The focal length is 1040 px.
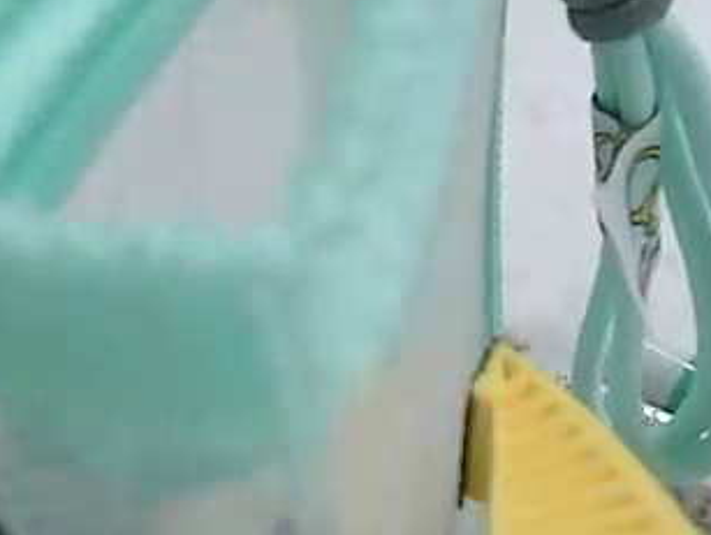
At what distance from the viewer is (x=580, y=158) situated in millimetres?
354

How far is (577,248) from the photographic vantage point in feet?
1.072

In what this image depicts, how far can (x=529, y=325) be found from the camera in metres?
0.307

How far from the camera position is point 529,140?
361mm

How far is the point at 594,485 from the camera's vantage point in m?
0.146

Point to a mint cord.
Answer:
(679, 281)

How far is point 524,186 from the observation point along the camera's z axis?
34.5cm

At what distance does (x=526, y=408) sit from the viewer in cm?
16.3

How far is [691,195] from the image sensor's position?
7.83 inches
